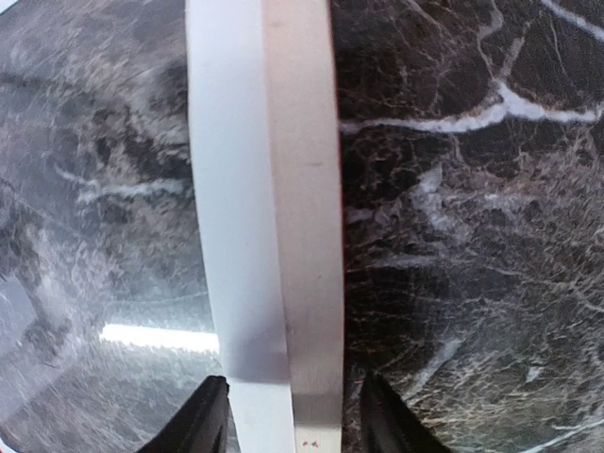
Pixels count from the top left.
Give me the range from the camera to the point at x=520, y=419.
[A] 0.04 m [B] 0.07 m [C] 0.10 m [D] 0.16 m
C

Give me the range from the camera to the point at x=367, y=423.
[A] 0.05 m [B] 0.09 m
B

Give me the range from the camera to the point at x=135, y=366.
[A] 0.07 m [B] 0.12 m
B

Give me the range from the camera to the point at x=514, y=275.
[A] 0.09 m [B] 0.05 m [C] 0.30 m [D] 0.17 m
A

